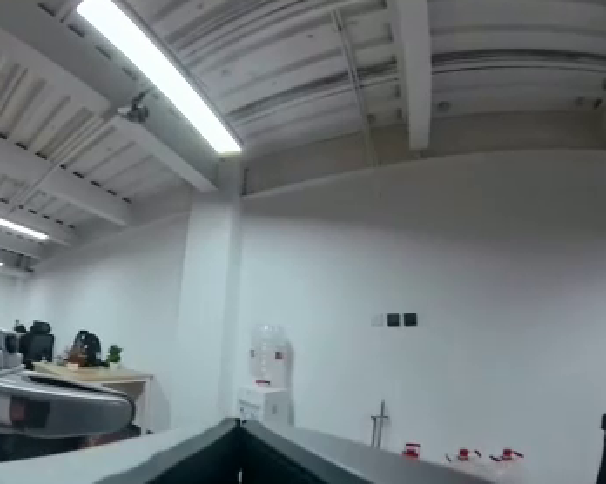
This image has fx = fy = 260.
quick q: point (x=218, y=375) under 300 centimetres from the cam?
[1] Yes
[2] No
1
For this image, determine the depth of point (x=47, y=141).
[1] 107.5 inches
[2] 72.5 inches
2
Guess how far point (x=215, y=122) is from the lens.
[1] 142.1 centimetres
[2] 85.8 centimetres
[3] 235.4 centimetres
1
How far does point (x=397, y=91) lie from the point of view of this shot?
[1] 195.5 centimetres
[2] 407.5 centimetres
1
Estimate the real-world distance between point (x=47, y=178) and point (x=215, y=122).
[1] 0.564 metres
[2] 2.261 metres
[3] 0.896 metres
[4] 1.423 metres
2
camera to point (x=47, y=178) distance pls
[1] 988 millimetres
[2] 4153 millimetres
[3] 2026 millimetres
3
